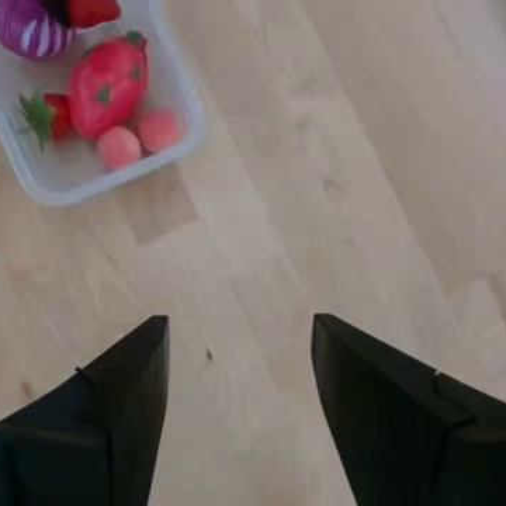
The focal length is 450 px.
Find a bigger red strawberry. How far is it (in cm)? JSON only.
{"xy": [107, 79], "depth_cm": 28.6}
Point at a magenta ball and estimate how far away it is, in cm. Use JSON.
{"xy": [27, 28], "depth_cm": 28.8}
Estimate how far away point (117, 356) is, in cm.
8.1
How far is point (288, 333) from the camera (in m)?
0.325
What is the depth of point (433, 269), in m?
0.333
